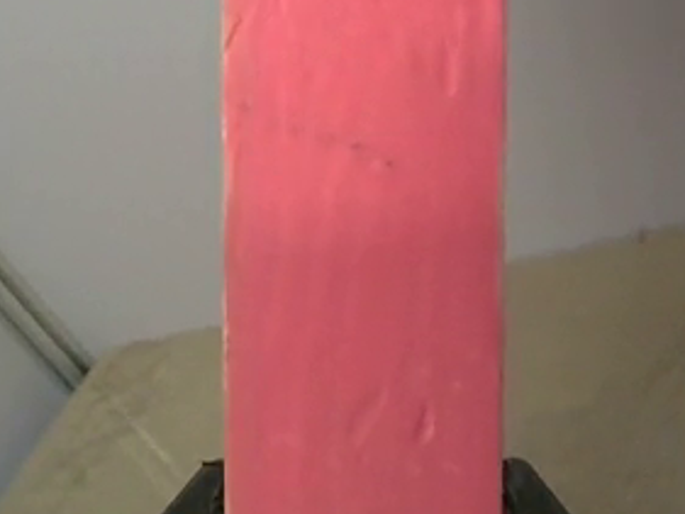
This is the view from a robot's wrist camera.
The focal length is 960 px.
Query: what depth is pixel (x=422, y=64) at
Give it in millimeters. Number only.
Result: 72
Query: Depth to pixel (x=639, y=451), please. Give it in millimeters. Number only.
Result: 489
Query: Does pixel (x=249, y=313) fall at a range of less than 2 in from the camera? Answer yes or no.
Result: no
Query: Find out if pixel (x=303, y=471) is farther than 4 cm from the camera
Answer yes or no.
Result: yes
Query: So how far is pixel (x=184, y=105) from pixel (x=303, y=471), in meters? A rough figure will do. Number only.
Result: 0.62
